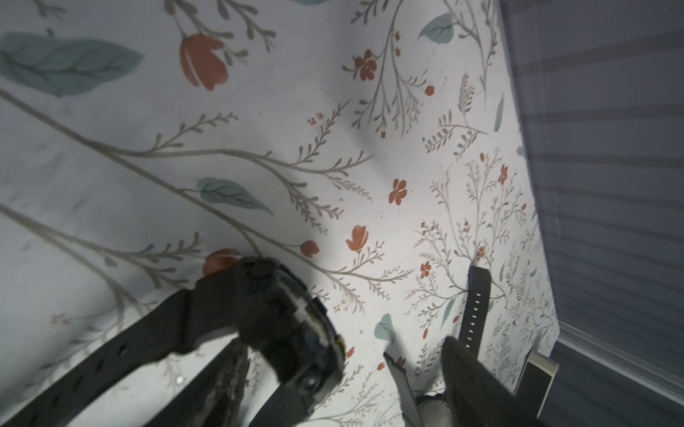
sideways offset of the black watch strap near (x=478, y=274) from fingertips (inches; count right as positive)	5
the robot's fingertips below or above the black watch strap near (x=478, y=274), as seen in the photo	below
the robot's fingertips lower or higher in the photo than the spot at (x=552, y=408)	higher
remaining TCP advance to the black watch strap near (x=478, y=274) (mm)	118
